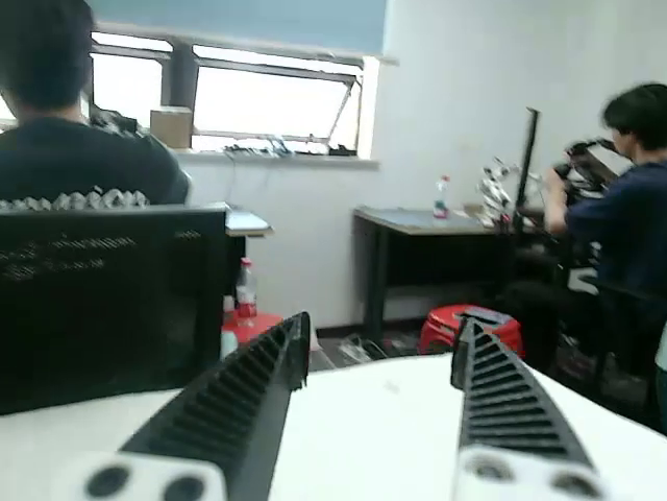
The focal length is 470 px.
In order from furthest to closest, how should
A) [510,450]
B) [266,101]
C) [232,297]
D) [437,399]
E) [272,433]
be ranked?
1. [266,101]
2. [232,297]
3. [437,399]
4. [272,433]
5. [510,450]

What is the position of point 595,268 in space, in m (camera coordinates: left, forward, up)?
(-0.842, 1.578, -0.060)

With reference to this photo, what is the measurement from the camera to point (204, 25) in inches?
70.33

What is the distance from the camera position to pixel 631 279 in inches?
54.43

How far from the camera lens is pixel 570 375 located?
5.826 ft

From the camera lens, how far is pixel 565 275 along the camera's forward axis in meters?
1.63

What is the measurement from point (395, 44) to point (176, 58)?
916 mm

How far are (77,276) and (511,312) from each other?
1430mm

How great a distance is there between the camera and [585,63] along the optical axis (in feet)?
7.71

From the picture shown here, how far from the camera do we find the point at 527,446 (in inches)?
3.19

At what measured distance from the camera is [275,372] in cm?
10.8

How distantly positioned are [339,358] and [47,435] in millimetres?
1699

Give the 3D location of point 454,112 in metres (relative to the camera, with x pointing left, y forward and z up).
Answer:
(-0.522, 2.213, 0.651)

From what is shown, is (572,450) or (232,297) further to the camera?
(232,297)

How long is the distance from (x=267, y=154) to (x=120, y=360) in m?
1.48

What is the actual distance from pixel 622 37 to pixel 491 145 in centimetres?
86.4

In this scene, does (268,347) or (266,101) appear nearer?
(268,347)

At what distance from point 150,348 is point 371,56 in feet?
5.63

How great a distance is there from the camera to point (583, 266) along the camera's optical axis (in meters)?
1.64

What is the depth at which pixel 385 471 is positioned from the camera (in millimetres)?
381

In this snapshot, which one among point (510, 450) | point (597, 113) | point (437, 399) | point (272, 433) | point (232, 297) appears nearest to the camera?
point (510, 450)

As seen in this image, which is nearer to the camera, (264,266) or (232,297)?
(232,297)

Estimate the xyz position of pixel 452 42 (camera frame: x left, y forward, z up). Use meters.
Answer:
(-0.493, 2.132, 0.941)
